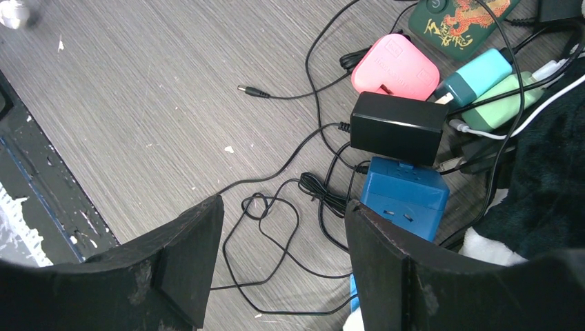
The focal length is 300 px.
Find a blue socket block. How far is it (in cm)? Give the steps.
Pixel: (405, 193)
Opposite edges: (365, 183), (443, 209)
Size in the image = sqrt((443 - 365)^2 + (209 - 183)^2) = 82 px
Real size: about 5.8 cm
Distance = focal length * real size / size in the image = 300 * 5.8 / 82 = 21.2 cm
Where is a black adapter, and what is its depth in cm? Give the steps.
Pixel: (397, 123)
Opposite edges: (352, 114), (440, 137)
Size in the image = sqrt((440 - 352)^2 + (137 - 114)^2) = 91 px
Real size: about 6.7 cm
Distance = focal length * real size / size in the image = 300 * 6.7 / 91 = 22.1 cm
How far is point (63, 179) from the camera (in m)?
0.393
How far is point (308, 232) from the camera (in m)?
0.307
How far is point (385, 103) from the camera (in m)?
0.235
